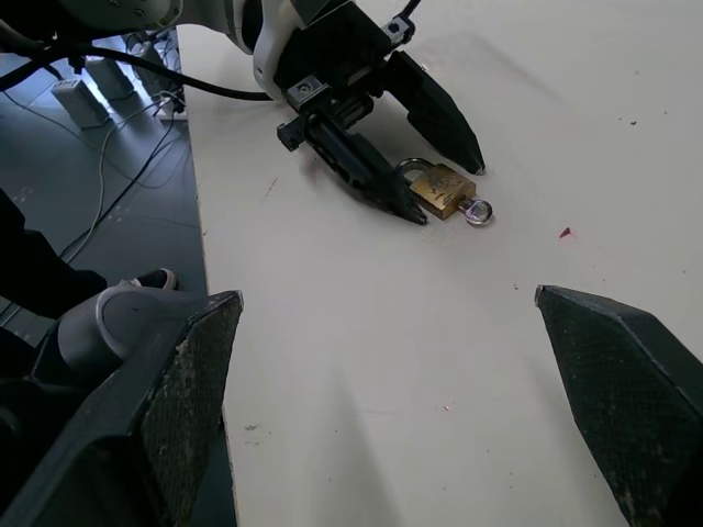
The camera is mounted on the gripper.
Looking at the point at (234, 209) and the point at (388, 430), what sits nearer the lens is the point at (388, 430).
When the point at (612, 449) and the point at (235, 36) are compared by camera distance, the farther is the point at (235, 36).
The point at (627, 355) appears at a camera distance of 70 millimetres.
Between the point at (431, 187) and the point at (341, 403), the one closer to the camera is the point at (341, 403).
